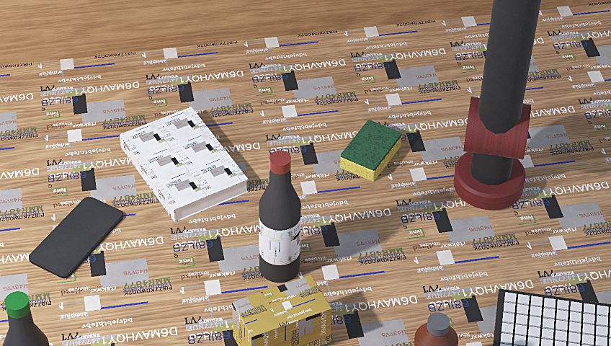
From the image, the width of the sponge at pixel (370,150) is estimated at 7 centimeters.
